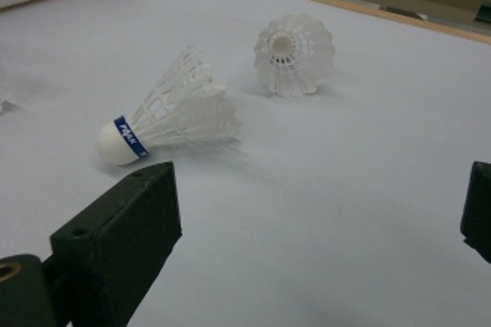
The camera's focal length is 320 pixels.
The physical width of the white shuttlecock at pixel (293, 49) comes out to 0.06 meters.
Seen from the camera, the white shuttlecock at pixel (293, 49) lies at a depth of 0.25 meters.
